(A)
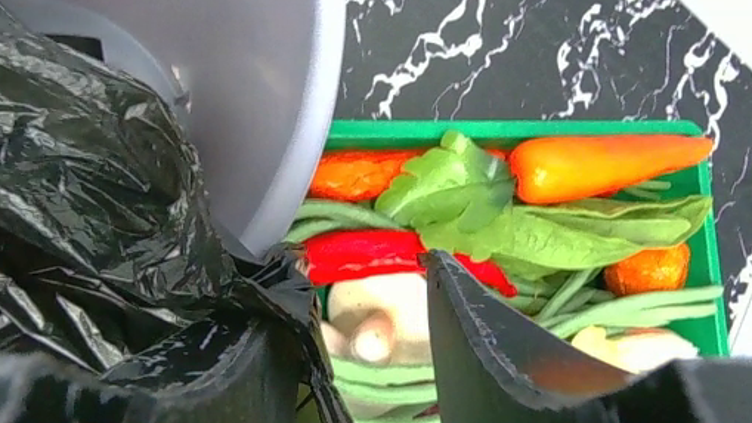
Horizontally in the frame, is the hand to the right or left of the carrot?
left

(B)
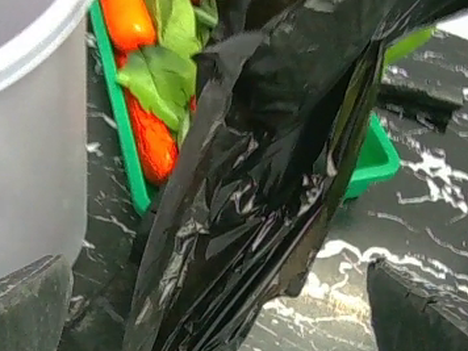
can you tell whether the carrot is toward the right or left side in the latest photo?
left

